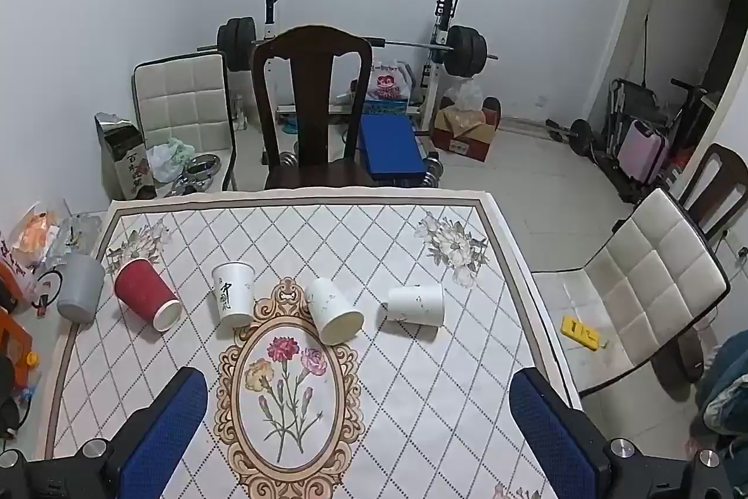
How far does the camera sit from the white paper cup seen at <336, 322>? 51.5 centimeters
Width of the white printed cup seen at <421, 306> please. 5.8 centimeters
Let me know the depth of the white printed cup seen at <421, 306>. 54.4 centimeters
